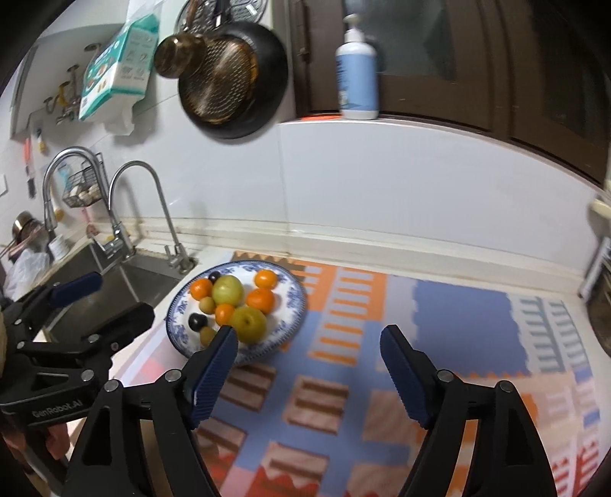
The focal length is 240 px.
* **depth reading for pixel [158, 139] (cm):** 40.2
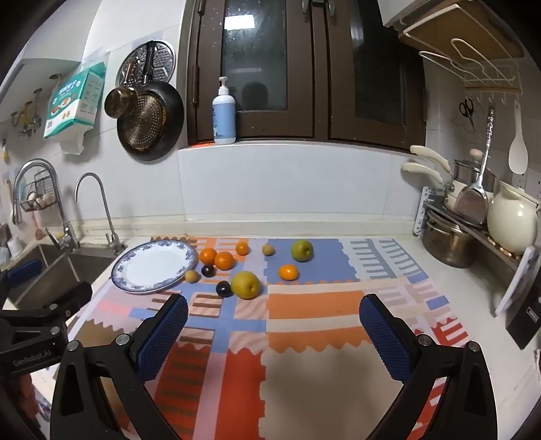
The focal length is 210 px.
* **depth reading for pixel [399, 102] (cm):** 46.9
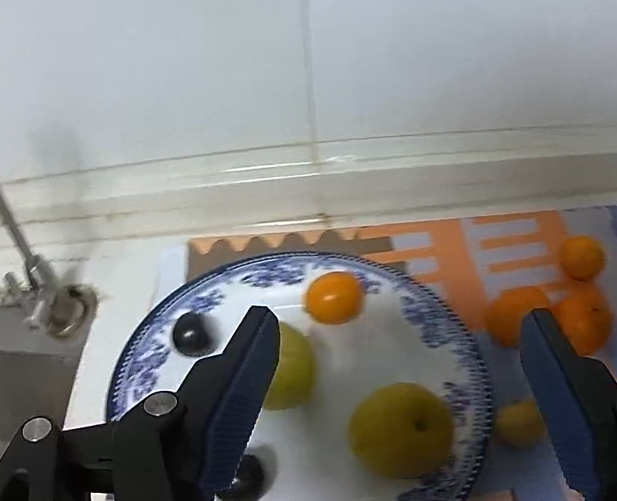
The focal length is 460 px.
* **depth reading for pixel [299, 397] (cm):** 23.1
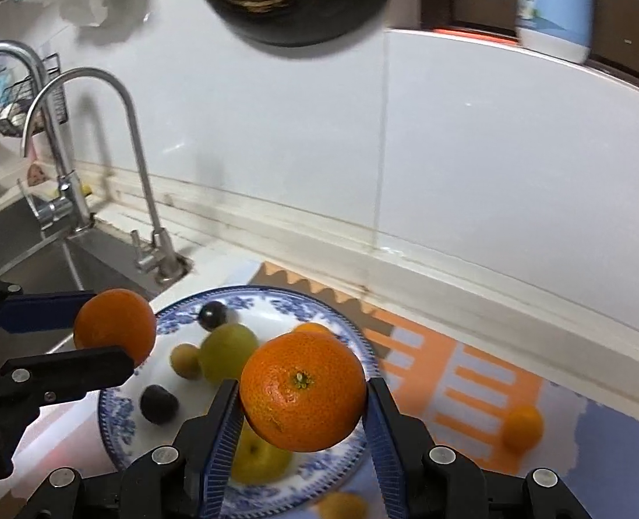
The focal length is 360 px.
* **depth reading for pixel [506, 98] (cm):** 21.4
